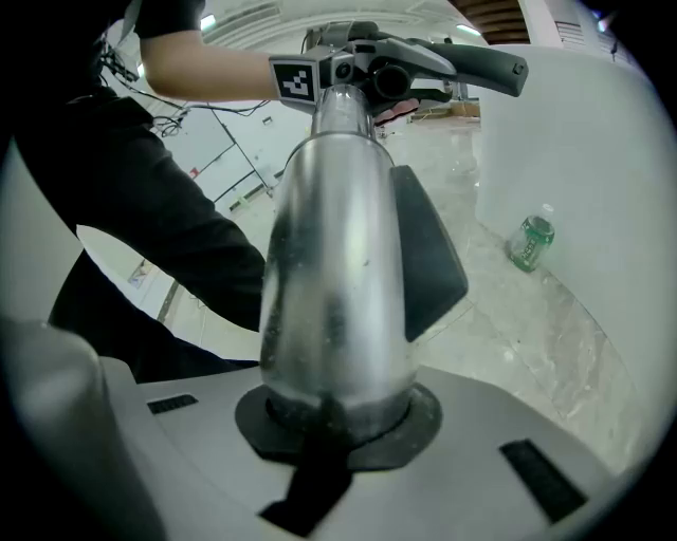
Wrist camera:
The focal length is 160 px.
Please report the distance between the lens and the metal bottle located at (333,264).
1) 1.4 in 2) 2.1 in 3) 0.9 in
2
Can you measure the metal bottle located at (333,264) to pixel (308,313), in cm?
1.8 cm
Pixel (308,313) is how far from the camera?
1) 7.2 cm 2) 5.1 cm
2
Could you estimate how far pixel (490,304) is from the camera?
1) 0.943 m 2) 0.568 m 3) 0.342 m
3
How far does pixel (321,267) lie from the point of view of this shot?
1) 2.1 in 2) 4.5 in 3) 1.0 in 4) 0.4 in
1
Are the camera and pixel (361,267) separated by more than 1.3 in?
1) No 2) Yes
2
